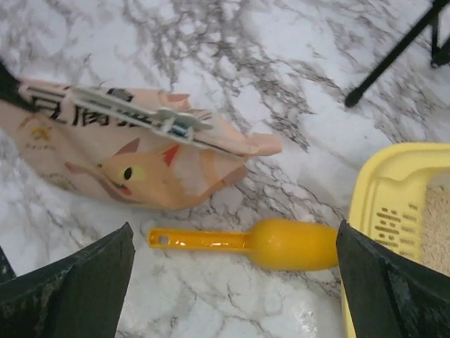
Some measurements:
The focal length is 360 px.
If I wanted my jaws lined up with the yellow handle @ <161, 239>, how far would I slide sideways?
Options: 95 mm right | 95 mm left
95 mm left

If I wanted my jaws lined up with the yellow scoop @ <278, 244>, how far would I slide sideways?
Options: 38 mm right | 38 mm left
38 mm right

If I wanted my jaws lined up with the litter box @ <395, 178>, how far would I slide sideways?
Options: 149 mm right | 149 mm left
149 mm right

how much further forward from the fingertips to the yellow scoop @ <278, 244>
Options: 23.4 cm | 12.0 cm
12.0 cm

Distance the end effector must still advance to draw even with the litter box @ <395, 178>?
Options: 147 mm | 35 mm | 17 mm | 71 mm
147 mm

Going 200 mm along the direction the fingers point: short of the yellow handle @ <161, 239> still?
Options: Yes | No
No

